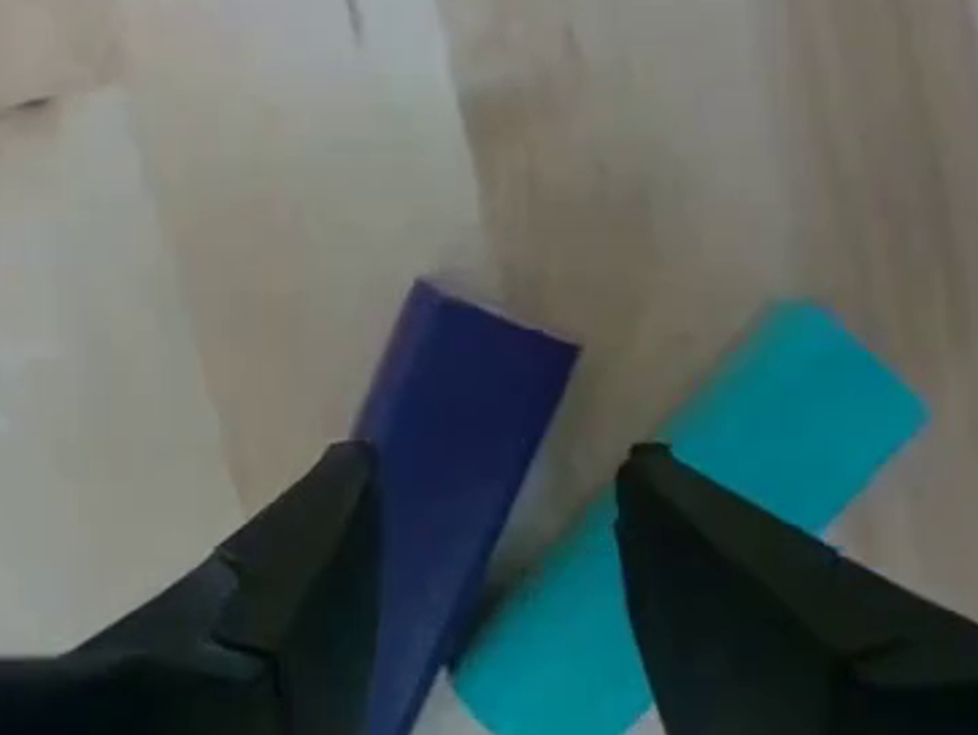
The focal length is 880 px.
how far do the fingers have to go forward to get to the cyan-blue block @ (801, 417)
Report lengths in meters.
0.013 meters.
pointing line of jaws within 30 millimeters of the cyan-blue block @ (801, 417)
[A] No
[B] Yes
[A]
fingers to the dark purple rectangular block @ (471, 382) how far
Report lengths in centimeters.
1.5 centimeters.
